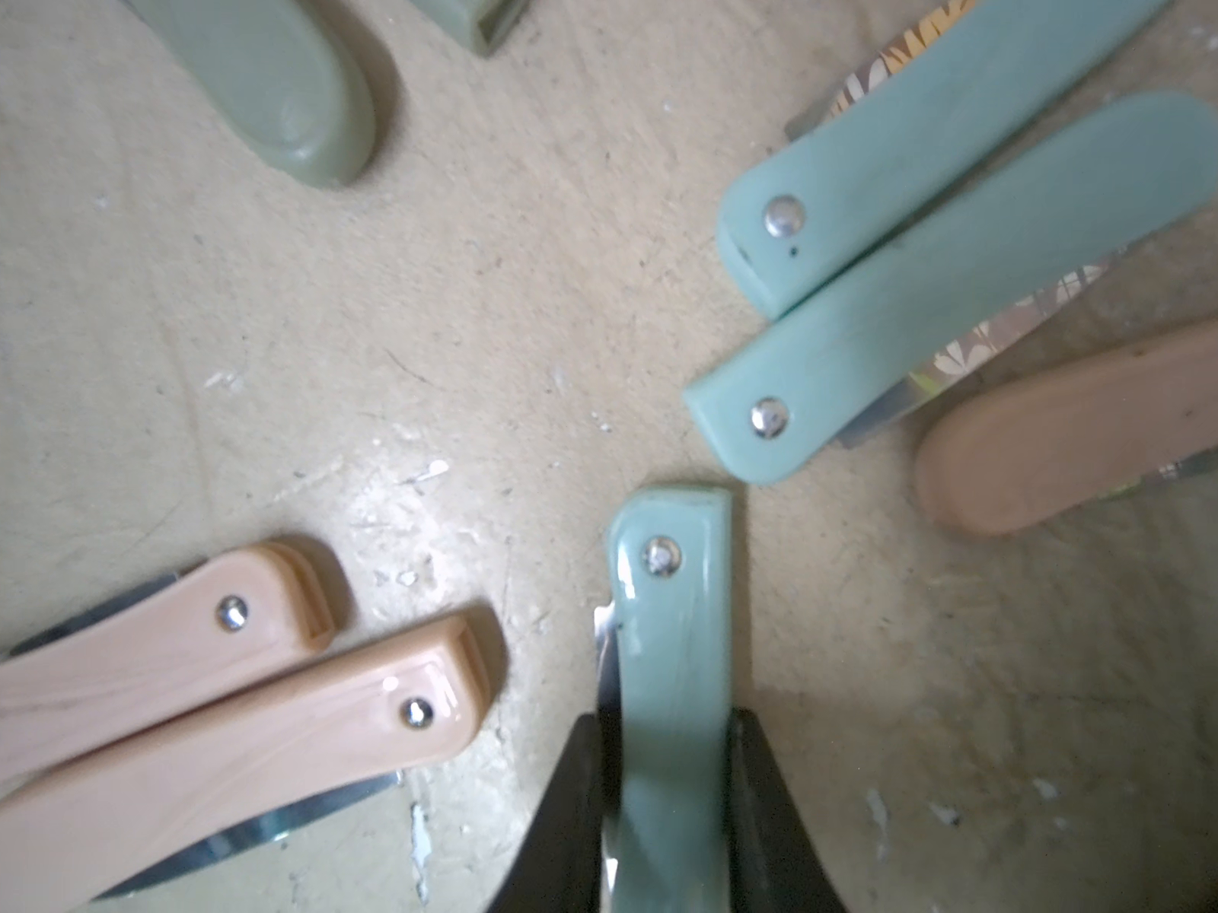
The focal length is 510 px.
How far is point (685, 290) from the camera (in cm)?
9.5
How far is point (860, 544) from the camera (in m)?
0.097
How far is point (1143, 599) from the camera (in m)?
0.098
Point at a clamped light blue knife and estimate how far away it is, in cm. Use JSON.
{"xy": [1123, 173], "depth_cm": 8.7}
